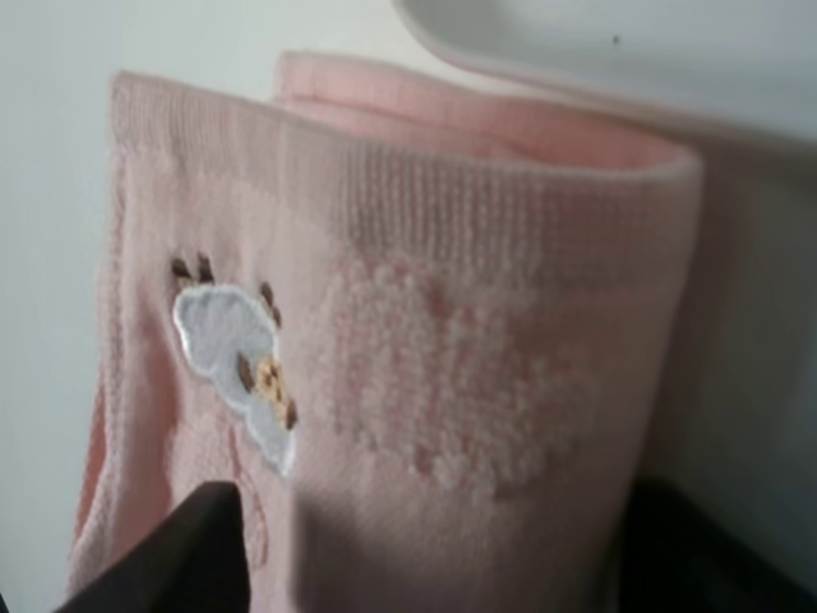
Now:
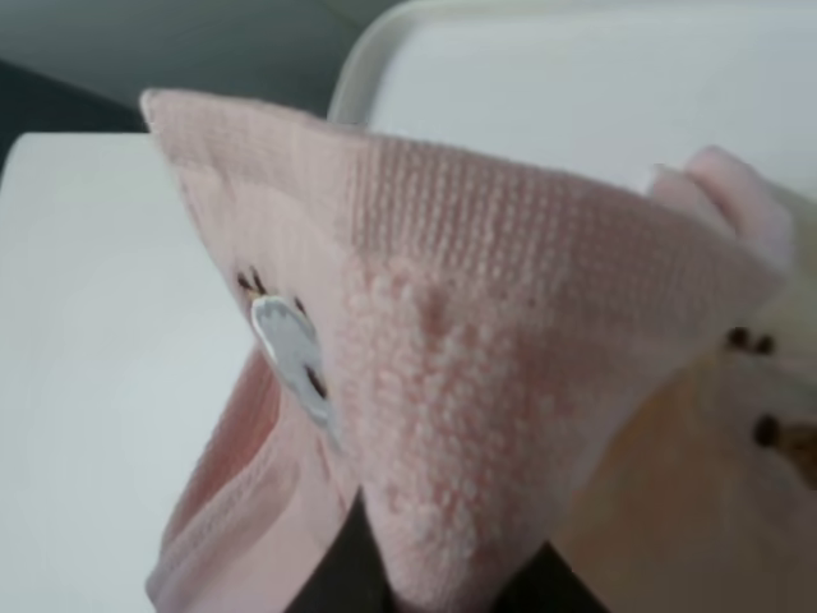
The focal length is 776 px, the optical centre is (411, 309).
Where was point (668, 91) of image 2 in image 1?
out of view
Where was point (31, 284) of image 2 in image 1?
out of view
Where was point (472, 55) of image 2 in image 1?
out of view
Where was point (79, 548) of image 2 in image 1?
[151, 50]
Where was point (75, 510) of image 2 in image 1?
out of view
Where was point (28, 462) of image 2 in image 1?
out of view
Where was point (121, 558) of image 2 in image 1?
[226, 24]
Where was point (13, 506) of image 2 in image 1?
[47, 40]
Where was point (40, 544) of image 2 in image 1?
[92, 81]
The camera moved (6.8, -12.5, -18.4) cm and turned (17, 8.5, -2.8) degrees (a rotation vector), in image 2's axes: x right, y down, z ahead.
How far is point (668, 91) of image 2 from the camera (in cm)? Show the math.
Same point in image 1: out of view, so can't triangulate
Depth ≈ 22.9 cm
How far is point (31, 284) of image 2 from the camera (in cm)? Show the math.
Same point in image 1: out of view, so can't triangulate
Depth ≈ 44.1 cm
